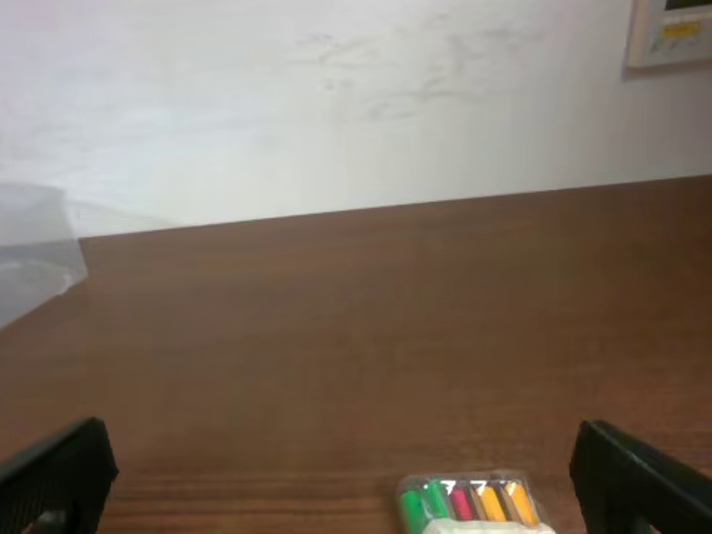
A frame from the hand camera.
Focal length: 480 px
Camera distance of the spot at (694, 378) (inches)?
12.9 inches

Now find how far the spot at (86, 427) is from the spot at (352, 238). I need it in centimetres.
47.5 centimetres

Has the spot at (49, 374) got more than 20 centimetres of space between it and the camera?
Yes

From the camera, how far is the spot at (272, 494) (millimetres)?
276 millimetres

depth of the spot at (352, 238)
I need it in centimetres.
55.4 centimetres

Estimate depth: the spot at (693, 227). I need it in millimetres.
508 millimetres

